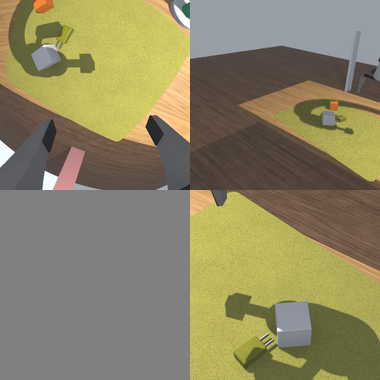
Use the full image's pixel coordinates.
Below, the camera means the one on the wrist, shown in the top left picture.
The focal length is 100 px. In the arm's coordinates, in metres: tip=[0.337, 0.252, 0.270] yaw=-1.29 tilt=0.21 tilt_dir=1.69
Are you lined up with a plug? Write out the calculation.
Plug: pixel (64, 35)
Going straight down, the gripper lands at: (110, 75)
Error right in the image ≈ -0.106 m
Error up in the image ≈ 0.103 m
Image right, in the arm's axes = (cos(yaw), sin(yaw)) = (cos(-1.29), sin(-1.29)) = (0.277, -0.961)
Image up, in the arm's axes = (-sin(yaw), cos(yaw)) = (0.961, 0.277)
Move = error right × image right + error up × image up = -0.106 × (0.277, -0.961) + 0.103 × (0.961, 0.277) = (0.070, 0.130) m
Target = tip + move = (0.337, 0.252) + (0.070, 0.130) = (0.407, 0.382) m
Distance to move = √(0.070² + 0.130²) = 0.148 m
Lined up (within 0.02 m)? 0.148 ≥ 0.02, so no
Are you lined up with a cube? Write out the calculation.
Cube: pixel (43, 5)
Going straight down, the gripper lands at: (110, 75)
Error right in the image ≈ -0.155 m
Error up in the image ≈ 0.195 m
Image right, in the arm's axes = (cos(yaw), sin(yaw)) = (cos(-1.29), sin(-1.29)) = (0.277, -0.961)
Image up, in the arm's axes = (-sin(yaw), cos(yaw)) = (0.961, 0.277)
Move = error right × image right + error up × image up = -0.155 × (0.277, -0.961) + 0.195 × (0.961, 0.277) = (0.144, 0.203) m
Target = tip + move = (0.337, 0.252) + (0.144, 0.203) = (0.481, 0.455) m
Distance to move = √(0.144² + 0.203²) = 0.249 m
Lined up (within 0.02 m)? 0.249 ≥ 0.02, so no
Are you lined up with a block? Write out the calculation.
Block: pixel (46, 56)
Going straight down, the gripper lands at: (110, 75)
Error right in the image ≈ -0.141 m
Error up in the image ≈ 0.056 m
Image right, in the arm's axes = (cos(yaw), sin(yaw)) = (cos(-1.29), sin(-1.29)) = (0.277, -0.961)
Image up, in the arm's axes = (-sin(yaw), cos(yaw)) = (0.961, 0.277)
Move = error right × image right + error up × image up = -0.141 × (0.277, -0.961) + 0.056 × (0.961, 0.277) = (0.015, 0.151) m
Target = tip + move = (0.337, 0.252) + (0.015, 0.151) = (0.352, 0.403) m
Distance to move = √(0.015² + 0.151²) = 0.152 m
Lined up (within 0.02 m)? 0.152 ≥ 0.02, so no
